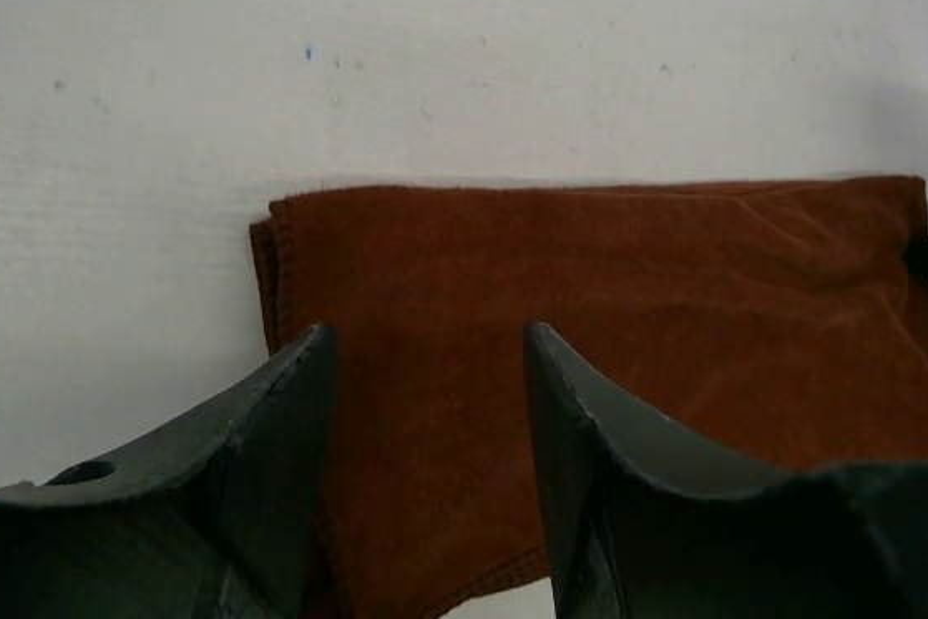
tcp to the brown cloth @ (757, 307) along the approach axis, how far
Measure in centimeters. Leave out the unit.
7.7
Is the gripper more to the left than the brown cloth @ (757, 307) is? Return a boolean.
True
